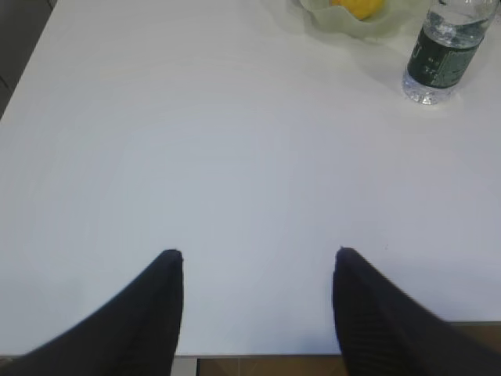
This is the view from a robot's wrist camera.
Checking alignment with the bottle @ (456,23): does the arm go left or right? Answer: right
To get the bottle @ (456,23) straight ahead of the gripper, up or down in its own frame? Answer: up
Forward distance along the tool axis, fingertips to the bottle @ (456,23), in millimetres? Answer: approx. 277 millimetres
